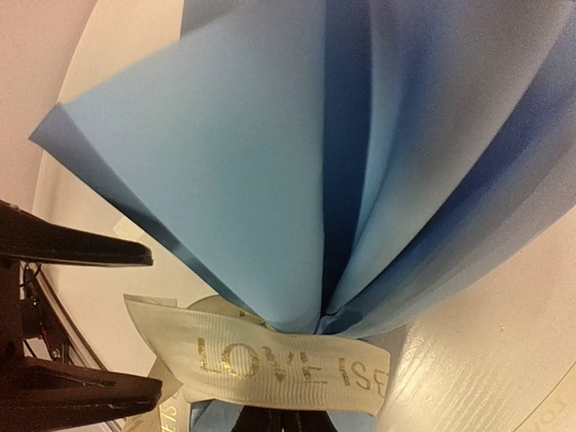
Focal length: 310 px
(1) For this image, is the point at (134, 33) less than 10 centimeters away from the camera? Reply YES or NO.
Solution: NO
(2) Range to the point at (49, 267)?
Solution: 38.6 centimeters
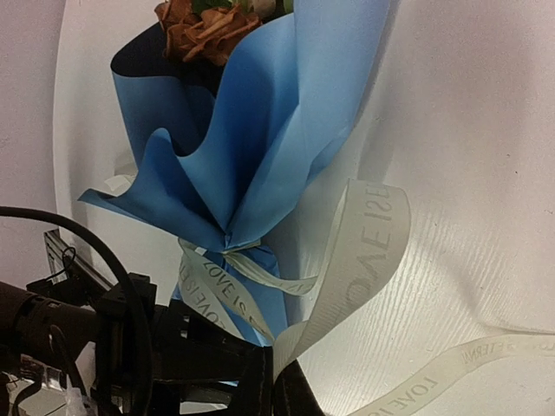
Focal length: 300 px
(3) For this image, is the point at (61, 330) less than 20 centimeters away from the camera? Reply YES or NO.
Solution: YES
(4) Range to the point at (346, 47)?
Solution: 12.3 centimeters
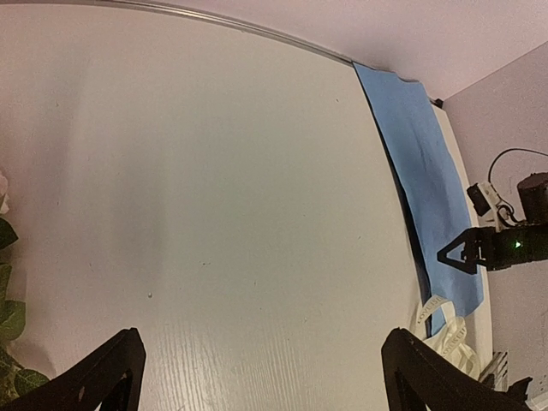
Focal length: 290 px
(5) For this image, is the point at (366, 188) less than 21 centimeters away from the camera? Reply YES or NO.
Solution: NO
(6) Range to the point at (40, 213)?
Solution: 21.5 centimeters
